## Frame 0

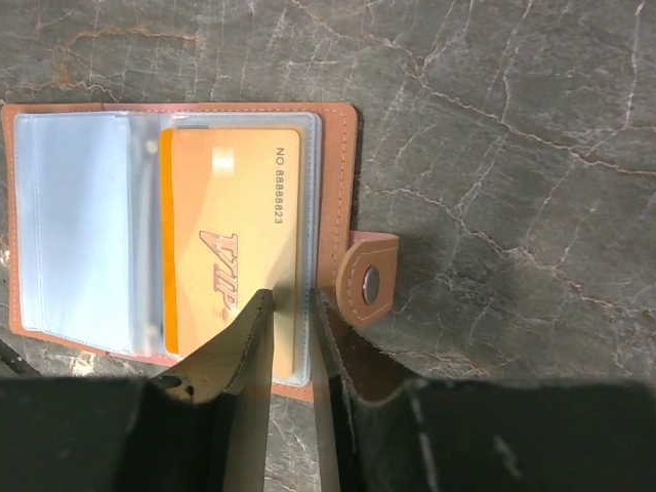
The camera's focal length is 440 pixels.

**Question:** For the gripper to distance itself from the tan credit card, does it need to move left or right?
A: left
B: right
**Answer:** B

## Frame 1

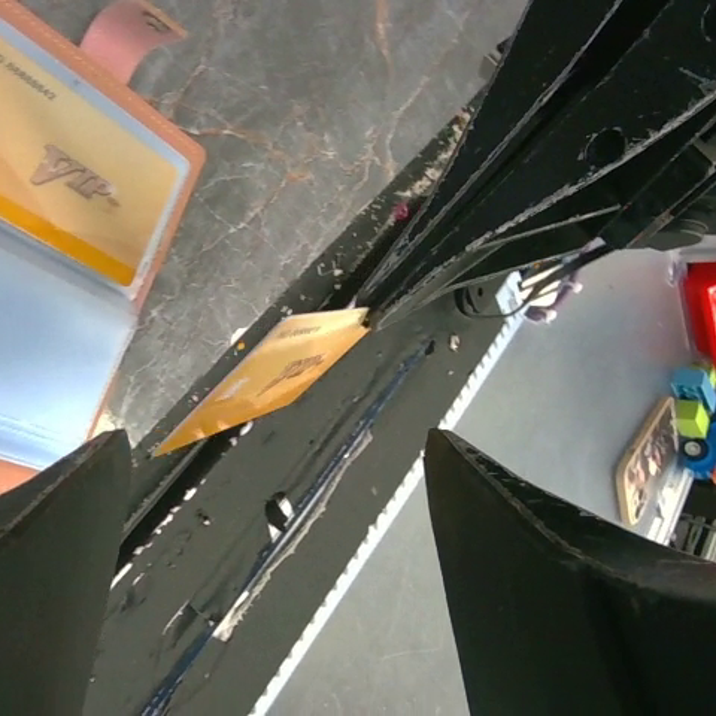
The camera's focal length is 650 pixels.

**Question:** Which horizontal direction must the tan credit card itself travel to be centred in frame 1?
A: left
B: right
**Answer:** B

